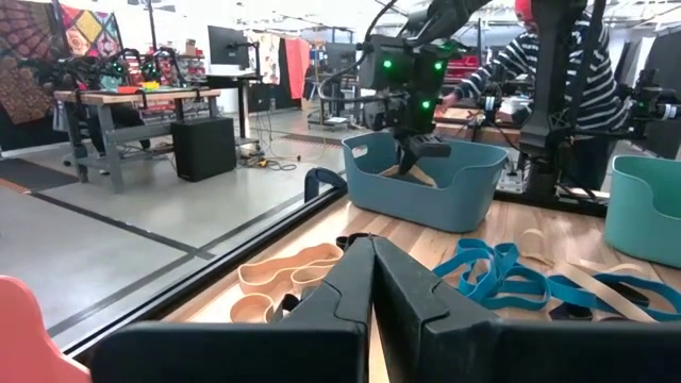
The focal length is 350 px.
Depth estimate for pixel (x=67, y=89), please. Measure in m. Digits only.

3.19

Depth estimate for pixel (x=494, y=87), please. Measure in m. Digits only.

1.60

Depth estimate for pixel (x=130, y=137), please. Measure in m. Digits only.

3.24

